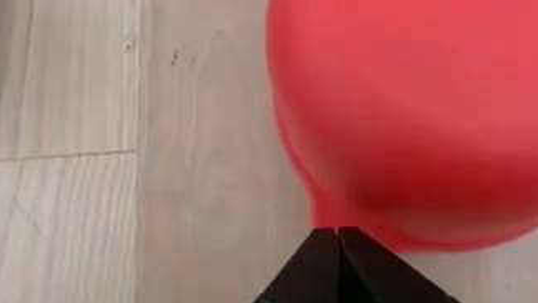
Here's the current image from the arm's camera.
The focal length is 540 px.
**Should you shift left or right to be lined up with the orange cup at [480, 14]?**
right

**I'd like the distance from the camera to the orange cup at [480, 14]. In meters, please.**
0.073

